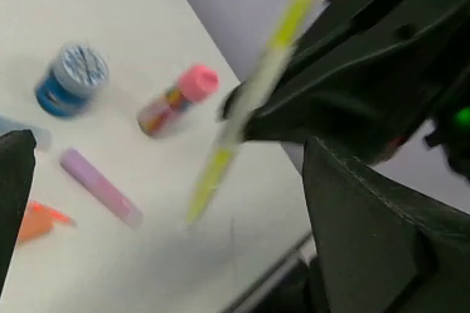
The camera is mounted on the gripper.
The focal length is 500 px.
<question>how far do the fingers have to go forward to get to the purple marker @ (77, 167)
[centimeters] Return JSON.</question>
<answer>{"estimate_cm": 20.6}</answer>
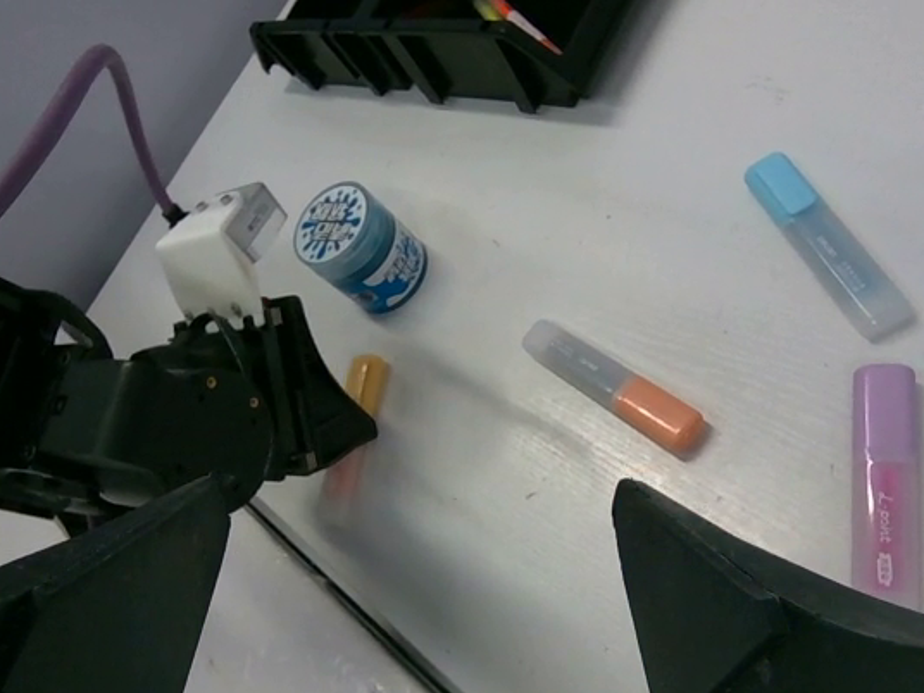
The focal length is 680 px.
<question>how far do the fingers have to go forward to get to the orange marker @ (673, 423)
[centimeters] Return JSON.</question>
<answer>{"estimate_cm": 12.9}</answer>
